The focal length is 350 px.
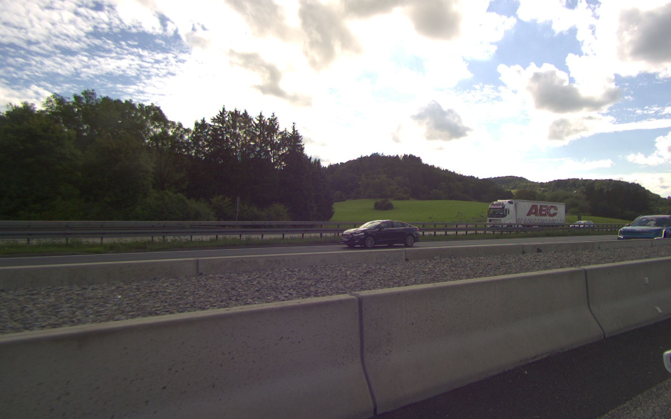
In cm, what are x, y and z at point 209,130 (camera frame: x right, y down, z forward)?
(-2266, -1360, 6389)

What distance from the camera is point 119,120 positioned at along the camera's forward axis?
49.1 meters

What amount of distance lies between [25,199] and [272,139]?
35.9 metres

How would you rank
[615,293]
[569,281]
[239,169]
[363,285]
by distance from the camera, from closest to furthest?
[363,285], [569,281], [615,293], [239,169]

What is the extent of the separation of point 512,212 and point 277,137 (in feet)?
130

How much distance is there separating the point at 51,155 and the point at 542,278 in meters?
35.7

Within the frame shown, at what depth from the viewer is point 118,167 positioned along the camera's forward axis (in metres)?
30.7

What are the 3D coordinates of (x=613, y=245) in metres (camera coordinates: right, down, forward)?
(7.85, 0.97, 9.95)

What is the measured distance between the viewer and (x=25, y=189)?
2827cm

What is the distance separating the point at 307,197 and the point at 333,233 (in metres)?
42.6

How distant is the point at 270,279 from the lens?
4200 millimetres

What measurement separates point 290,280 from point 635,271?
5.18 metres

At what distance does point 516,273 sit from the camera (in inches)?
200

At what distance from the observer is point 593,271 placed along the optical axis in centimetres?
469

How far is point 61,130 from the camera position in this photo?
1184 inches

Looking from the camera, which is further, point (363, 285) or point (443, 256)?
point (443, 256)

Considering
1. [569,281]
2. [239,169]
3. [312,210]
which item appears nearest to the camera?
[569,281]

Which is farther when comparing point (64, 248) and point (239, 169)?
point (239, 169)

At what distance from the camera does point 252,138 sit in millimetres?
62107

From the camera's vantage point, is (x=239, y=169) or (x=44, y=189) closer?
(x=44, y=189)

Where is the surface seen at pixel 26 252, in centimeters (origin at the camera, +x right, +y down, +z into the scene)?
(-1264, 169, 1456)

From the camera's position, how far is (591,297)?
4.63m

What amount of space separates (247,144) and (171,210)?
2992 centimetres
